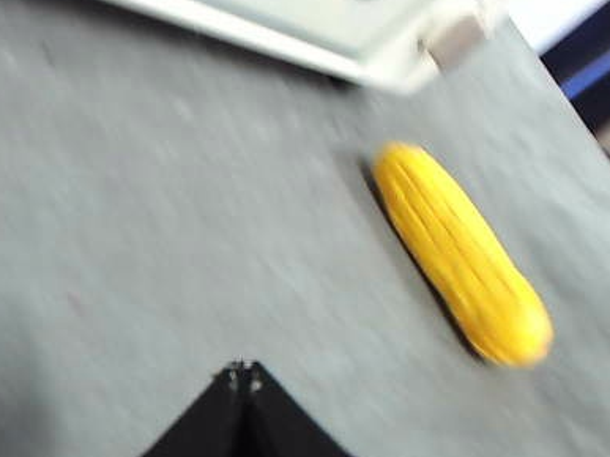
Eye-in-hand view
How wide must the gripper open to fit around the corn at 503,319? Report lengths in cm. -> 4.2 centimetres
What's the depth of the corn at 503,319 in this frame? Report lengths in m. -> 0.357 metres
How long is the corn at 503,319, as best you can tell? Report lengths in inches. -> 5.5 inches
